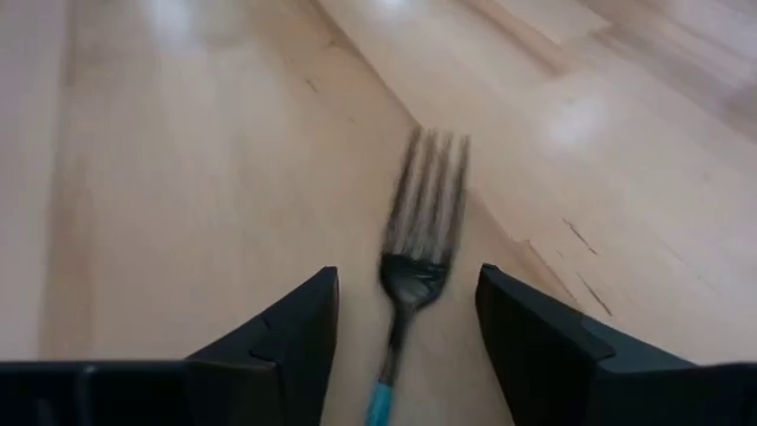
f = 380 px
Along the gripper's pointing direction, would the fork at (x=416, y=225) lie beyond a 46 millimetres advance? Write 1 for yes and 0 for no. 0
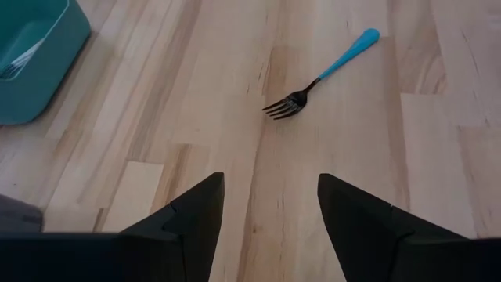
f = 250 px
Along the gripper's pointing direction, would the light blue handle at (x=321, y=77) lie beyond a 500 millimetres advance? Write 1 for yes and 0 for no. 0
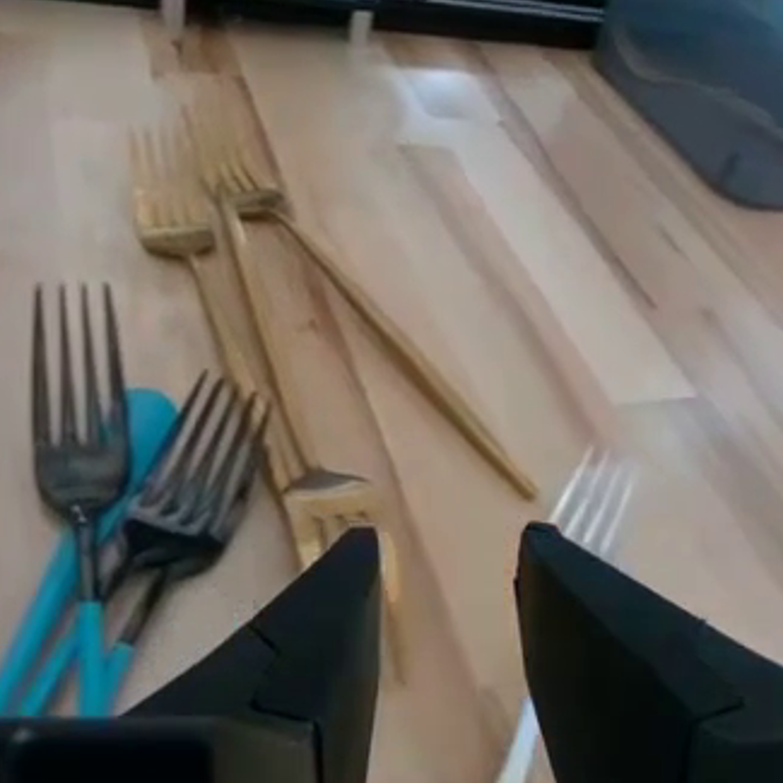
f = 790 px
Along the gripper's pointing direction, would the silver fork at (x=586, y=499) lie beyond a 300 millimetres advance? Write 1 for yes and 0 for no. 0
